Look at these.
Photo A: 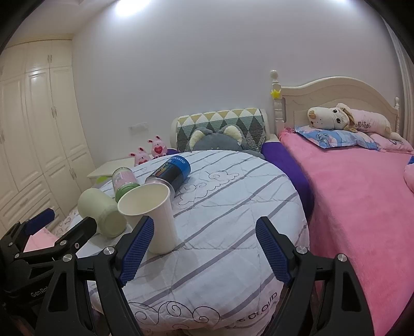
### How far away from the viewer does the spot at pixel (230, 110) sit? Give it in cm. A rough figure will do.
116 cm

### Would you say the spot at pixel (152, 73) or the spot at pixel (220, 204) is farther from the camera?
The spot at pixel (152, 73)

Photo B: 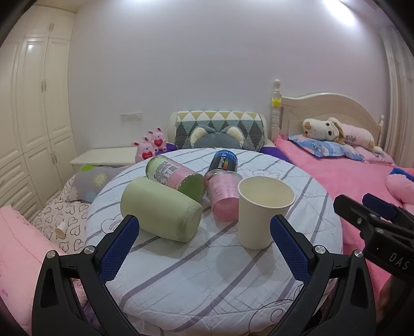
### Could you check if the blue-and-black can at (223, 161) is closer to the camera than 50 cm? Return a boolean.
True

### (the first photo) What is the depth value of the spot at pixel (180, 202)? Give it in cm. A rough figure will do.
32 cm

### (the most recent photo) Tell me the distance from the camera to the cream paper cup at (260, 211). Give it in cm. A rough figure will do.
16 cm

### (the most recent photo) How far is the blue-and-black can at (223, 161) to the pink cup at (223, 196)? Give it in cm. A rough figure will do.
11 cm

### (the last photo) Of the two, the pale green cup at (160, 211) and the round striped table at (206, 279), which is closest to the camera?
The round striped table

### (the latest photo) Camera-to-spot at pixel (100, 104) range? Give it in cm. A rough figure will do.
128 cm

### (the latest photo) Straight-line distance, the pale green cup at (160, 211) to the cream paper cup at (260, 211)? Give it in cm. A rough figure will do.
12 cm

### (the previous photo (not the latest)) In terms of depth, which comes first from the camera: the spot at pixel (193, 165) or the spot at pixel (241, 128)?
The spot at pixel (193, 165)

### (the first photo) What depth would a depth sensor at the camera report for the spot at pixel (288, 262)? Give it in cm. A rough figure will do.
6 cm

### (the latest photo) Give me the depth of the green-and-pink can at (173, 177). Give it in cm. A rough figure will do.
27 cm

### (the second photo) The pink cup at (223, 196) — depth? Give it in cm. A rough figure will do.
23 cm

